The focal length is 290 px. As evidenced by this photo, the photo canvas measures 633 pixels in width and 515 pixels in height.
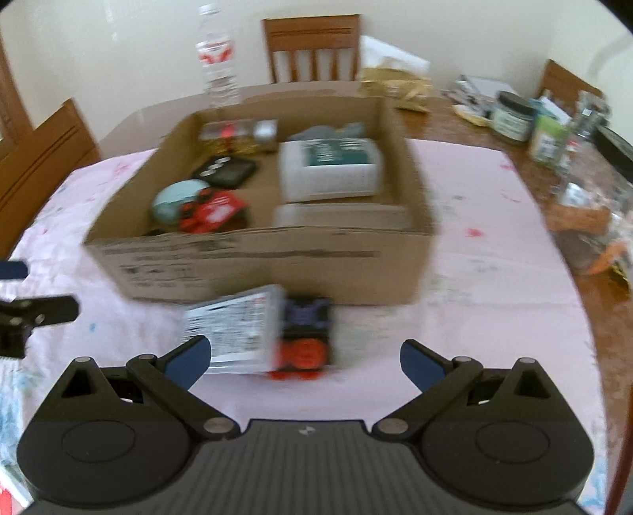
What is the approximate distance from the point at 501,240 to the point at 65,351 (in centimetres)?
43.7

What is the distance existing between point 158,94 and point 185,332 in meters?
1.418

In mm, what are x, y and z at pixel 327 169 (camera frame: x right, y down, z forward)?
(16, -82, 225)

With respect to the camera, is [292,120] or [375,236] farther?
[292,120]

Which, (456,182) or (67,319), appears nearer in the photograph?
(67,319)

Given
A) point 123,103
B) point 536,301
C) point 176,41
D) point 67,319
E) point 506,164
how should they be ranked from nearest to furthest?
1. point 67,319
2. point 536,301
3. point 506,164
4. point 176,41
5. point 123,103

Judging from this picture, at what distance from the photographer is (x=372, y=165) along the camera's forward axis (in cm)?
22.5

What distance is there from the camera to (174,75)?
103.0 centimetres

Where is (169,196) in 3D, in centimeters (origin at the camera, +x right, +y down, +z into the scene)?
(-13.3, -7.2, 25.4)

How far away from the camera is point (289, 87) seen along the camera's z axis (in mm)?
541

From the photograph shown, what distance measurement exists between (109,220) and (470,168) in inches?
15.88

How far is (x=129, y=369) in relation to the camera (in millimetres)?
75

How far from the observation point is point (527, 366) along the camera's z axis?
71mm

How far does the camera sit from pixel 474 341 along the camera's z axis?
189 millimetres

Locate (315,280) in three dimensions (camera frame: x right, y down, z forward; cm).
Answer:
(0.5, 0.6, 18.5)

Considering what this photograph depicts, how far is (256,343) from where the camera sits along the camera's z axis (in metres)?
0.160

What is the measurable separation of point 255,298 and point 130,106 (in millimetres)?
1549

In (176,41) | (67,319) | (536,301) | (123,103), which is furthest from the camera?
(123,103)

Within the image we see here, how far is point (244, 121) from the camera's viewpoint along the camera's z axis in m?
0.309

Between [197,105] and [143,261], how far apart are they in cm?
51.0

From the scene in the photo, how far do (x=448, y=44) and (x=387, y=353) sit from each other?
4.370 feet

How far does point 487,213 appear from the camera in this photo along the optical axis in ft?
0.885
